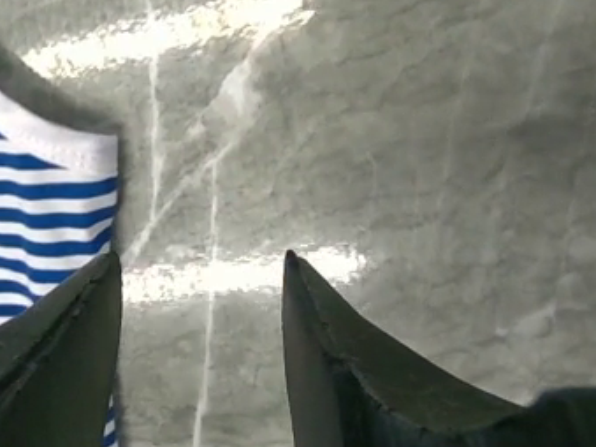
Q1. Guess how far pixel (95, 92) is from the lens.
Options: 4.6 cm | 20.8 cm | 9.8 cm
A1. 20.8 cm

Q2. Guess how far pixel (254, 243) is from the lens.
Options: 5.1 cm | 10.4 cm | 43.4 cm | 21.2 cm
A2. 21.2 cm

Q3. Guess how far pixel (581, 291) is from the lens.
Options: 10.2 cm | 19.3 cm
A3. 19.3 cm

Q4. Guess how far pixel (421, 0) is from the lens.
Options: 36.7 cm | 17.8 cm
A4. 17.8 cm

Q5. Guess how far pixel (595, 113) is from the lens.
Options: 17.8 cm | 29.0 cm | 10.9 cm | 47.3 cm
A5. 17.8 cm

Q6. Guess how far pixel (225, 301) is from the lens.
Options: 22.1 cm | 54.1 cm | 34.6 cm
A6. 22.1 cm

